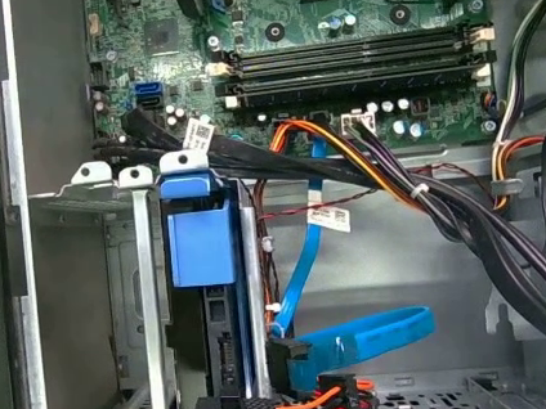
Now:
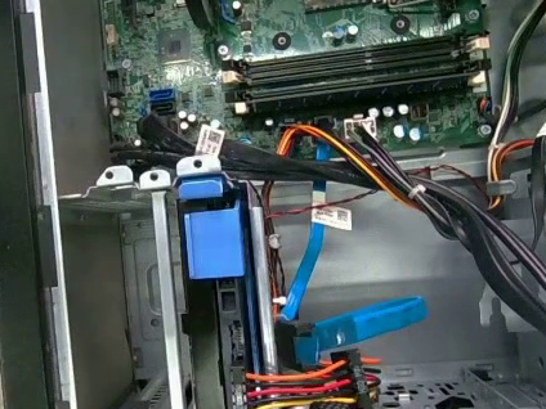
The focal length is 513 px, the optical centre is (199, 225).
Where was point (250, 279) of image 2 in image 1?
[241, 285]
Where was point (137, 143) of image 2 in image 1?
[121, 139]
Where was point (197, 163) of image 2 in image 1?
[182, 159]
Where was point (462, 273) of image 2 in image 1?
[468, 277]
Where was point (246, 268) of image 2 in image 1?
[236, 273]
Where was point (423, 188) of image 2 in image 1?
[425, 187]
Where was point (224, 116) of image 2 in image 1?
[214, 111]
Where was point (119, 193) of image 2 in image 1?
[97, 192]
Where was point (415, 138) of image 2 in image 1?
[416, 134]
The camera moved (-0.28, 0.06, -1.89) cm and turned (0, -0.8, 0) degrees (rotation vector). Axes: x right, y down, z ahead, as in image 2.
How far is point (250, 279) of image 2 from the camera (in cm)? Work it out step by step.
Match in image 1: (241, 285)
Lens distortion: small
With the camera's turn undone = (241, 285) rotated by (0, 0.8, 0) degrees = (248, 285)
Disparity in y = 285 − 279 = 6 px, too small to triangulate
Depth by eye ≈ 21.0 cm
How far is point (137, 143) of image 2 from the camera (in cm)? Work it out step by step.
Match in image 1: (121, 139)
Lens distortion: small
With the camera's turn undone = (121, 139) rotated by (0, 0.8, 0) degrees = (128, 139)
Disparity in x = 128 − 137 = -9 px, too small to triangulate
Depth by eye ≈ 33.5 cm
